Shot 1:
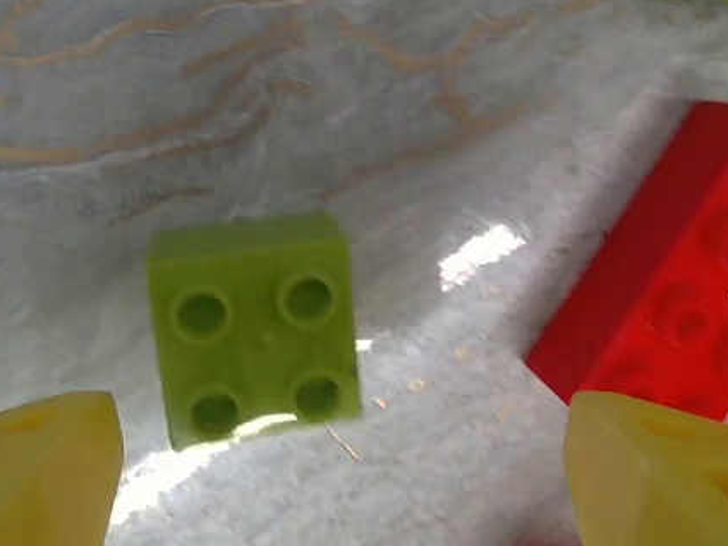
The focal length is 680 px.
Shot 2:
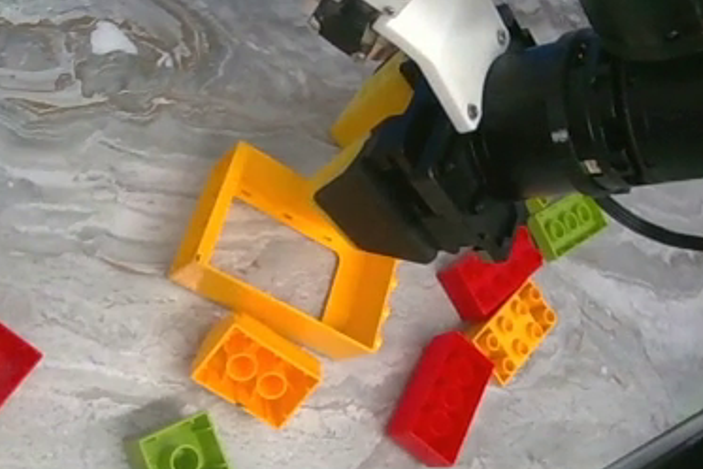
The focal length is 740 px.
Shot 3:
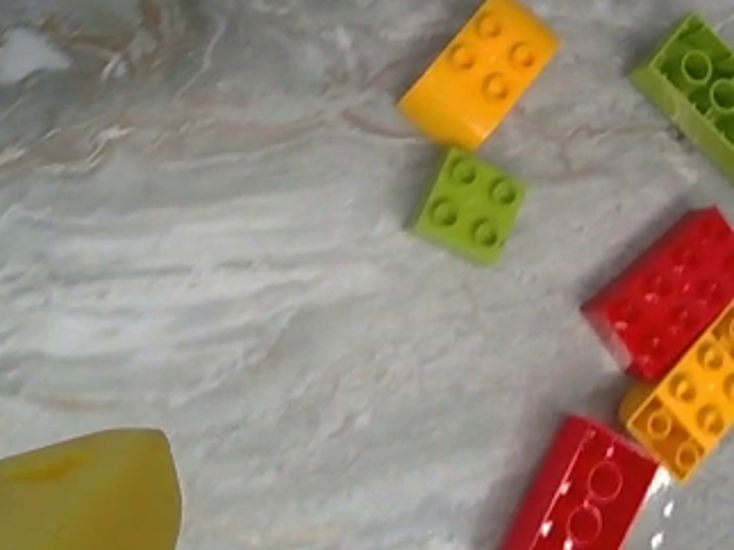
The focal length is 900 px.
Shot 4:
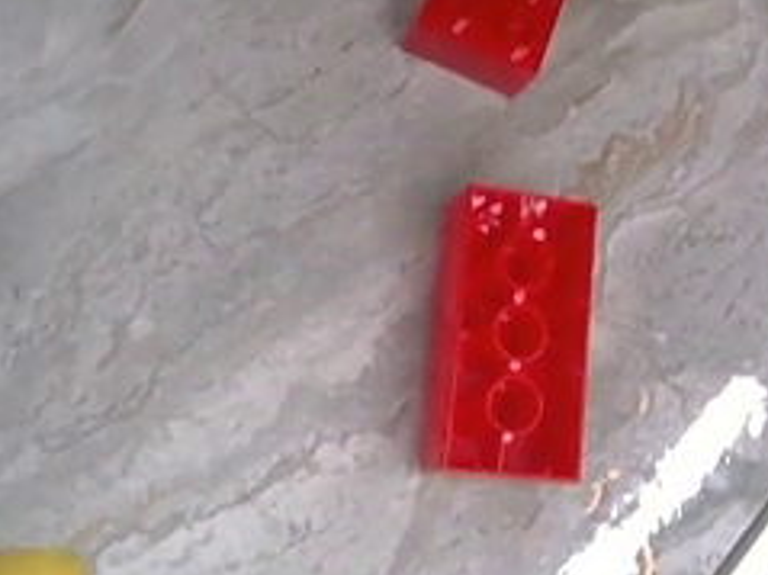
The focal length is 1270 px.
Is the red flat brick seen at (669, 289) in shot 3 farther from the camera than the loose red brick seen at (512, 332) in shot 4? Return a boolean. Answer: True
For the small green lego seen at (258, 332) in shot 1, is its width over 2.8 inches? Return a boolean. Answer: False
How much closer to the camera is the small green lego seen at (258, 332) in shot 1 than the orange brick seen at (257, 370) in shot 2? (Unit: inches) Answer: 8.5 inches
